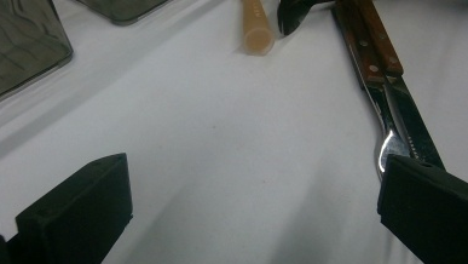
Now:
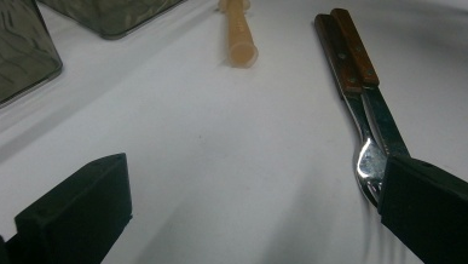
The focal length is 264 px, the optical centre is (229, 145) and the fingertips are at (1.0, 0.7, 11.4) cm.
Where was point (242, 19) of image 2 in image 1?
[258, 4]
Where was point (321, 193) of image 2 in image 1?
[339, 187]
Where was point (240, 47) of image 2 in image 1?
[256, 33]
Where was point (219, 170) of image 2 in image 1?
[233, 161]
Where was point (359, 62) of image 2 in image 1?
[382, 50]
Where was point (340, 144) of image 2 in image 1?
[361, 137]
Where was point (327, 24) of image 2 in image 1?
[347, 10]
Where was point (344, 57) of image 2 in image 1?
[365, 45]
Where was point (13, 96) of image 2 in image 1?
[24, 83]
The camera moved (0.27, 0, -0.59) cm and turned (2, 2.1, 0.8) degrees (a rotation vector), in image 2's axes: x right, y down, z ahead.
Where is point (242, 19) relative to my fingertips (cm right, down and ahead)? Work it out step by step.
In image 1: (258, 4)
Lens distortion: small
With the camera's turn undone = (258, 4) rotated by (-2, -2.1, -0.8) degrees = (246, 16)
Shift in x = 246 - 242 = 4 px, too small to triangulate
Estimated depth ≈ 20.4 cm
Right of the camera = (x - centre x) * depth / focal length = (242 - 229) * 20.4 / 264 = 1.0 cm
Down from the camera = (y - centre y) * depth / focal length = (19 - 145) * 20.4 / 264 = -9.7 cm
Offset = (right, down, depth) - fingertips = (1.0, -9.7, 20.4) - (1.0, 0.7, 11.4) = (0.0, -10.4, 9.0) cm
Between the fingers? no
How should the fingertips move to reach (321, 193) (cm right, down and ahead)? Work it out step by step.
In image 1: (339, 187)
Lens distortion: small
With the camera's turn undone = (339, 187) rotated by (-2, -2.1, -0.8) degrees = (329, 194)
Shift in x = 329 - 321 = 8 px, too small to triangulate
Estimated depth ≈ 13.8 cm
Right of the camera = (x - centre x) * depth / focal length = (321 - 229) * 13.8 / 264 = 4.8 cm
Down from the camera = (y - centre y) * depth / focal length = (193 - 145) * 13.8 / 264 = 2.5 cm
Offset = (right, down, depth) - fingertips = (4.8, 2.5, 13.8) - (1.0, 0.7, 11.4) = (3.8, 1.8, 2.4) cm
Between the fingers? no
